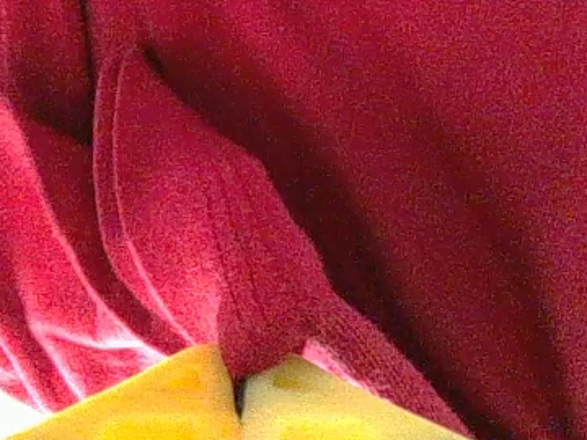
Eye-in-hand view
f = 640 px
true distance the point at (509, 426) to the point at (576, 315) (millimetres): 39
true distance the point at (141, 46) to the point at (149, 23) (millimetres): 9
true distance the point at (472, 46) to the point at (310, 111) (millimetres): 46
